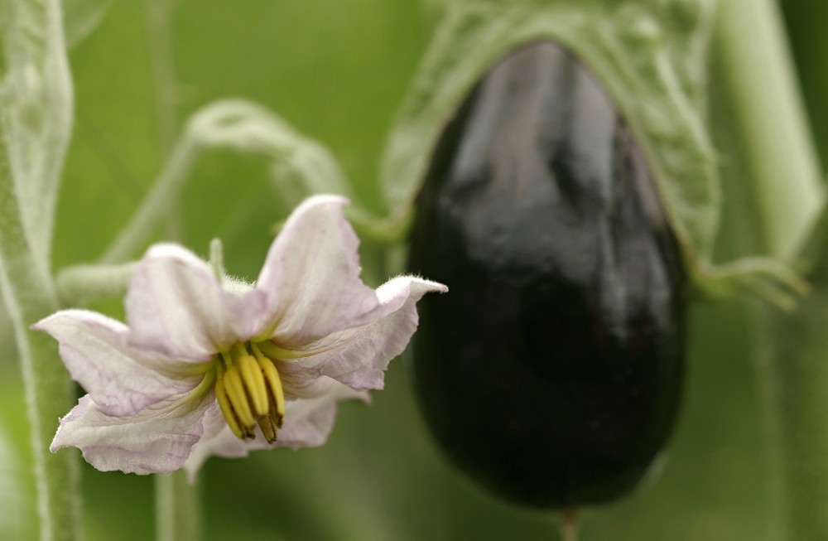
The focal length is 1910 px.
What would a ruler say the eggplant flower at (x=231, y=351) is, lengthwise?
43mm.

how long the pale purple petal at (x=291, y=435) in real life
24mm.

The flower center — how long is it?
11mm.

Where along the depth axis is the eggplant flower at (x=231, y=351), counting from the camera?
213mm.

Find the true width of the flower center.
7mm.

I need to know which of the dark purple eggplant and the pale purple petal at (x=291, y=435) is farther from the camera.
The dark purple eggplant.

